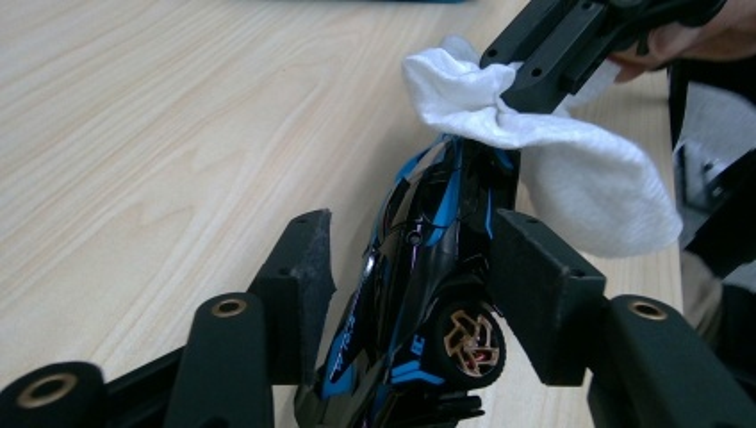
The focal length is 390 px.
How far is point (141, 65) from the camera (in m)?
0.234
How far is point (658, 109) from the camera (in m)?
0.280
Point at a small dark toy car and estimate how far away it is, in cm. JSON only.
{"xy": [416, 352], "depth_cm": 9.7}
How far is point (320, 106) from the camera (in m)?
0.234
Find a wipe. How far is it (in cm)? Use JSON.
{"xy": [601, 200], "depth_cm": 13.0}
